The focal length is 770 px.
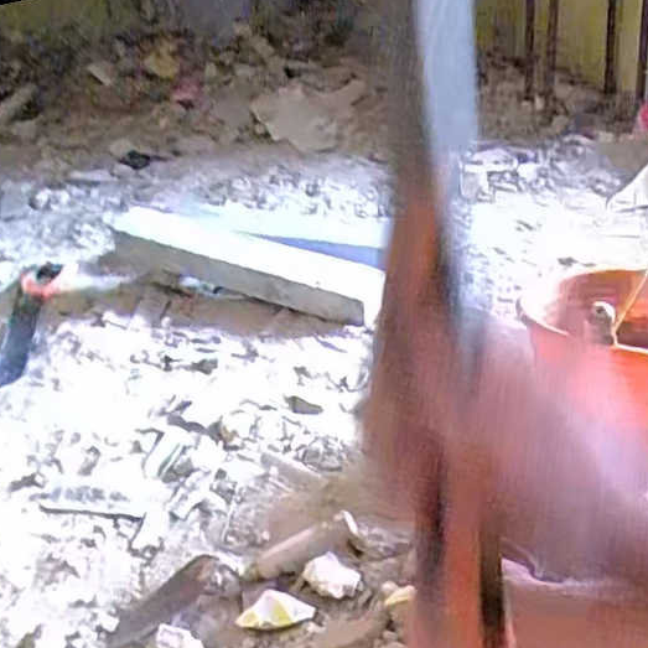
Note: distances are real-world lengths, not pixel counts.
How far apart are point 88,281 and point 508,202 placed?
1.021m

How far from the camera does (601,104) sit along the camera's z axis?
2.013m

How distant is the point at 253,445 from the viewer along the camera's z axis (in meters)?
1.136

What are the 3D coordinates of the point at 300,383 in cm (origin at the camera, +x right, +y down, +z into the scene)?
(-4.0, 10.1, 129.8)

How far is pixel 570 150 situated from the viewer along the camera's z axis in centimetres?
196.6

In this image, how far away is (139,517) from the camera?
3.398 feet

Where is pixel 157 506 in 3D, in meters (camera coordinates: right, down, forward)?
(-0.228, 0.250, 1.050)

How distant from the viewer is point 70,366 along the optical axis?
1.407 metres

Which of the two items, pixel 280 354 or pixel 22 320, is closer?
pixel 280 354

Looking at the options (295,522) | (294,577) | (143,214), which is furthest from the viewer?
(143,214)

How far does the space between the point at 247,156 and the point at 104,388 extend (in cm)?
118.3

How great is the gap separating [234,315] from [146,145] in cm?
117.2

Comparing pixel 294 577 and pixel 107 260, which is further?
pixel 107 260

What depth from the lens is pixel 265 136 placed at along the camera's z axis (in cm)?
238.0

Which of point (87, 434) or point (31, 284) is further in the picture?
point (31, 284)

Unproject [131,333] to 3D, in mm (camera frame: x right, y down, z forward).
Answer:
(-369, 19, 1478)

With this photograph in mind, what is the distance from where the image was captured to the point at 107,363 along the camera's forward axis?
141.5cm

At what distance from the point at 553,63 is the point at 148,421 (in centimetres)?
133.4

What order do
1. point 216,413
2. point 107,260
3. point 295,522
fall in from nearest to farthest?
point 295,522 < point 216,413 < point 107,260

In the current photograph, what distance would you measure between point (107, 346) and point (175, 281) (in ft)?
0.719

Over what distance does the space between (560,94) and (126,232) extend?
1.181m

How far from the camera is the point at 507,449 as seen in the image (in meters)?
0.266

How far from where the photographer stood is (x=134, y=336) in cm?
147.4
